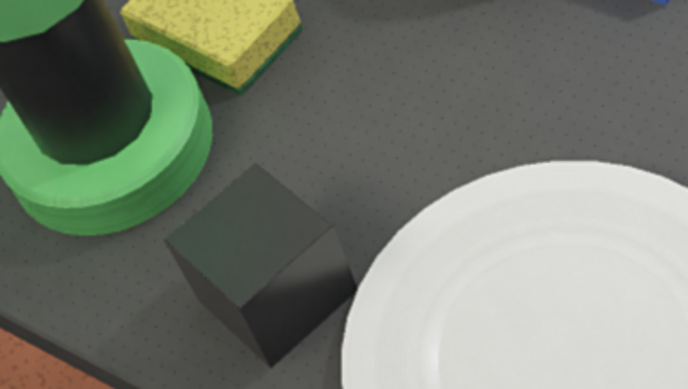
The photo places the spot at (8, 346) at a depth of 182.9 cm.
The photo places the spot at (373, 299) at a depth of 69.7 cm.
The photo places the sponge near (214, 20) at a depth of 81.4 cm.
The photo places the spot at (76, 234) at a depth of 77.6 cm.
The photo places the spot at (667, 183) at a depth of 69.8 cm.
The photo places the spot at (641, 313) at a depth of 67.1 cm.
The estimated depth of the spot at (75, 185) from the camera is 75.6 cm.
